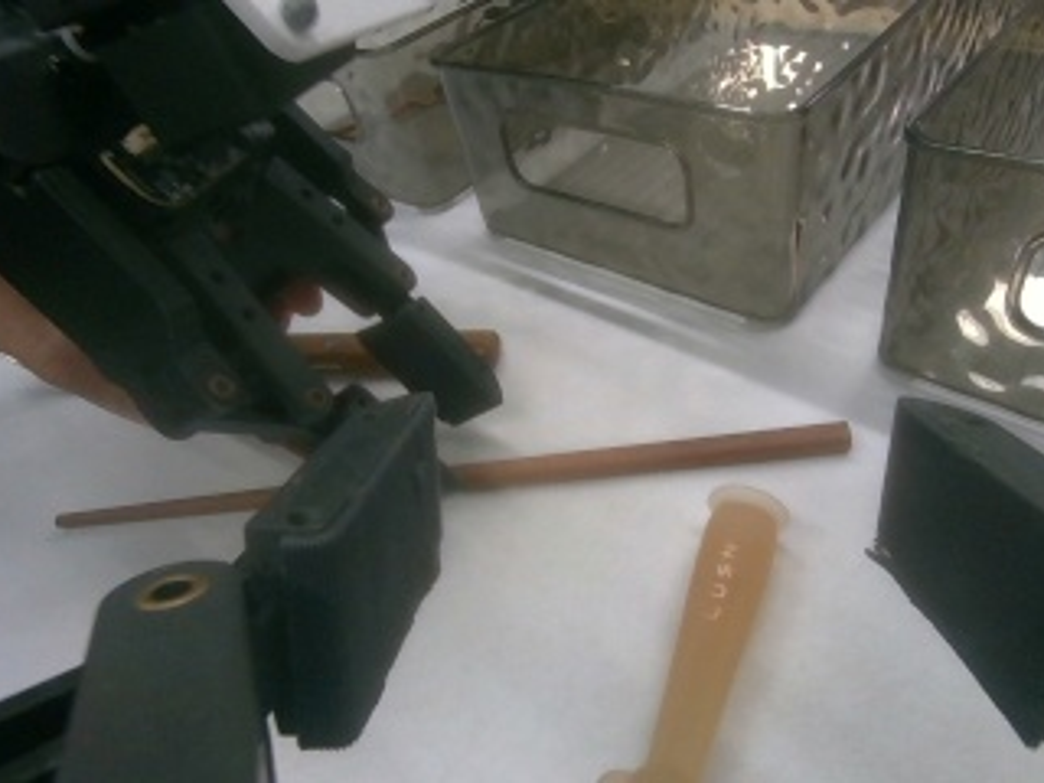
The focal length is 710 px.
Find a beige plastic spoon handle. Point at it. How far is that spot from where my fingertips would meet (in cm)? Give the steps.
Where the fingertips would meet: at (652, 433), depth: about 11.2 cm
Beige plastic spoon handle: at (732, 562), depth: about 17.3 cm
Forward = object depth - fingertip depth = 17.3 - 11.2 = 6.1 cm
Right of the fingertips: about 2.5 cm
Down from the fingertips: about 3.5 cm
Straight-line distance = sqrt(forward^2 + right^2 + down^2) = sqrt(6.1^2 + 2.5^2 + 3.5^2) = 7.5 cm
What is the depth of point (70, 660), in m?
0.19
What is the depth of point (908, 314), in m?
0.20
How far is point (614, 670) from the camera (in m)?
0.17
